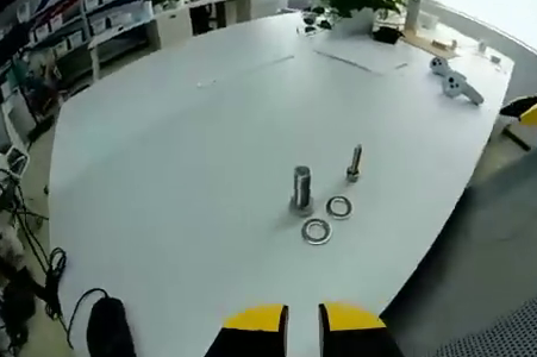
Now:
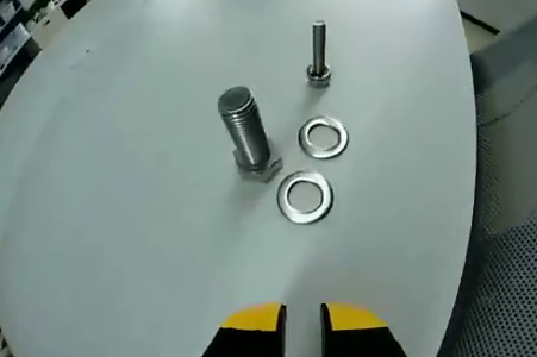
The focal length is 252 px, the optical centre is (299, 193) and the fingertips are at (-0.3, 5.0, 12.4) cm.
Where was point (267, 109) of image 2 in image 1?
[316, 182]
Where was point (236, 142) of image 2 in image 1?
[295, 191]
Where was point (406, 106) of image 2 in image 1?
[398, 208]
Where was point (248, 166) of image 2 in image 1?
[295, 205]
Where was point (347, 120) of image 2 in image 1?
[357, 204]
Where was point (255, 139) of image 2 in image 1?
[304, 194]
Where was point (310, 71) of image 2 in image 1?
[348, 170]
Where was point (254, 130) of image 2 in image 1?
[305, 189]
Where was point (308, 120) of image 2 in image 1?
[336, 196]
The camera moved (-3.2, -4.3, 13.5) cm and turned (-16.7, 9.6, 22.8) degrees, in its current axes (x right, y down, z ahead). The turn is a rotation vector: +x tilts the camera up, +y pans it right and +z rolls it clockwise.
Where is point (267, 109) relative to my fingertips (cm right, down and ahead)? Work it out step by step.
Same point in image 1: (316, 182)
Lens distortion: too large to triangulate
Depth ≈ 19.4 cm
Right of the camera ≈ -2.6 cm
Down from the camera ≈ -6.7 cm
From the fingertips = (right, down, depth) − fingertips = (-2.6, -6.7, 19.4) − (-0.3, 5.0, 12.4) = (-2.3, -11.7, 7.0) cm
Between the fingers? no
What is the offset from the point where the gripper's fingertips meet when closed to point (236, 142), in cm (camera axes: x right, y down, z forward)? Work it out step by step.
Same point in image 1: (295, 191)
Lens distortion: too large to triangulate
Depth ≈ 13.7 cm
Right of the camera = (x − centre x) × depth / focal length = (236 − 299) × 13.7 / 252 = -3.4 cm
Down from the camera = (y − centre y) × depth / focal length = (142 − 193) × 13.7 / 252 = -2.8 cm
From the fingertips = (right, down, depth) − fingertips = (-3.4, -2.8, 13.7) − (-0.3, 5.0, 12.4) = (-3.1, -7.8, 1.3) cm
Between the fingers? no
